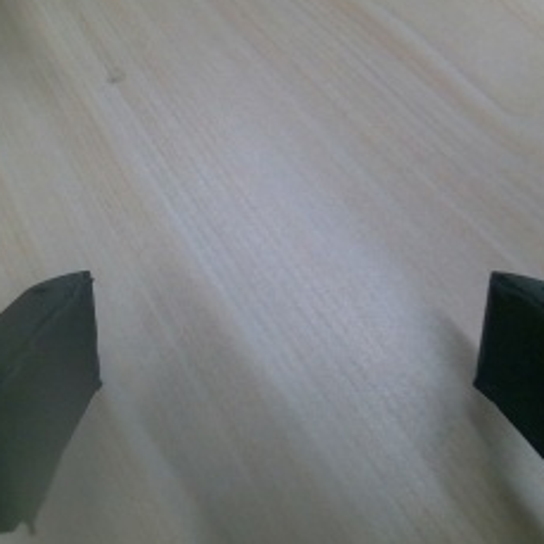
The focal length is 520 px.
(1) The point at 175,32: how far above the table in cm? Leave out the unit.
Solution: 0.0
